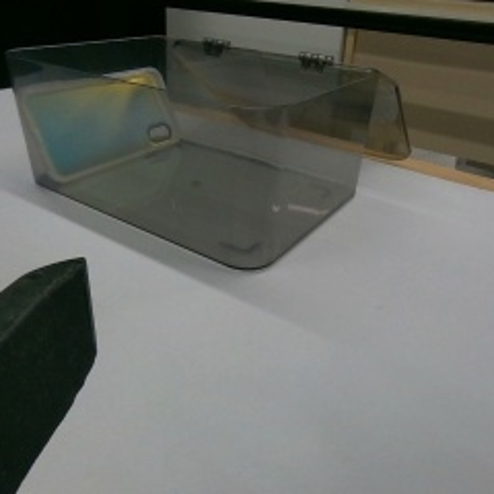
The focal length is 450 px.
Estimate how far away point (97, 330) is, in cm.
22.1
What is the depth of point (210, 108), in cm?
22.8
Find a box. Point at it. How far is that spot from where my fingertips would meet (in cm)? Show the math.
Where the fingertips would meet: pixel (294, 272), depth ≈ 11.2 cm
Box: pixel (200, 136), depth ≈ 24.0 cm
Ahead = object depth - fingertip depth = 24.0 - 11.2 = 12.8 cm
Right of the fingertips ≈ -4.0 cm
Down from the fingertips ≈ -6.5 cm
Total distance = √(ahead² + right² + down²) = √(12.8² + (-4.0)² + (-6.5)²) = 14.9 cm
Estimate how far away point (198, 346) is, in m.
0.215
